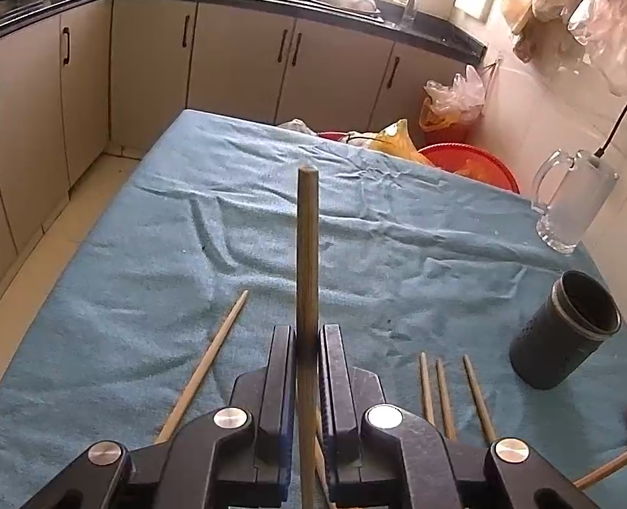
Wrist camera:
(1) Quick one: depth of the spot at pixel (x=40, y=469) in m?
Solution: 0.20
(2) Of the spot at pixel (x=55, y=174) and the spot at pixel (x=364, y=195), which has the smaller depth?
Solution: spot at pixel (x=364, y=195)
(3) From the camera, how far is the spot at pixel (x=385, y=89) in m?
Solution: 1.43
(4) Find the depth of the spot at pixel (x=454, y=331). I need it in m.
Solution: 0.39
